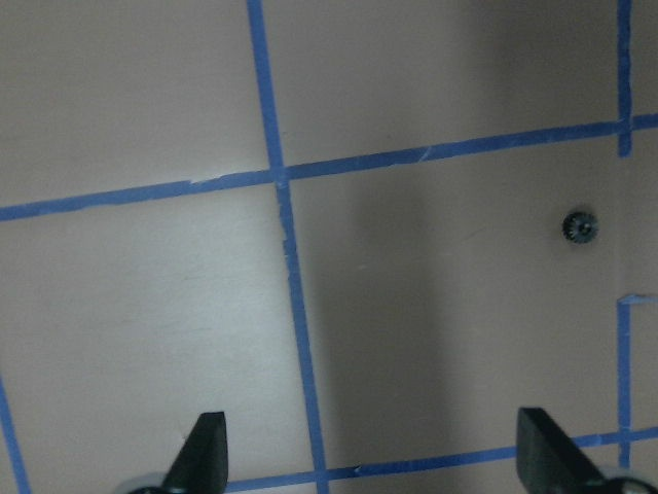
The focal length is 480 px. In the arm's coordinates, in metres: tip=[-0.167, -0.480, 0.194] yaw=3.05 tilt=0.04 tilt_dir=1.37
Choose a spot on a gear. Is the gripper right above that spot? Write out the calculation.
Gear: at (579, 225)
Where the gripper would land: (351, 284)
Offset right in the image ≈ 0.164 m
Offset up in the image ≈ 0.040 m
Image right, in the arm's axes = (cos(yaw), sin(yaw)) = (cos(3.05), sin(3.05)) = (-0.996, 0.091)
Image up, in the arm's axes = (-sin(yaw), cos(yaw)) = (-0.091, -0.996)
Move = offset right × image right + offset up × image up = 0.164 × (-0.996, 0.091) + 0.040 × (-0.091, -0.996) = (-0.167, -0.025) m
Target = tip + move = (-0.167, -0.480) + (-0.167, -0.025) = (-0.334, -0.505) m
Length of the move = √((-0.167)² + (-0.025)²) = 0.169 m
Lined up (within 0.02 m)? 0.169 ≥ 0.02, so no
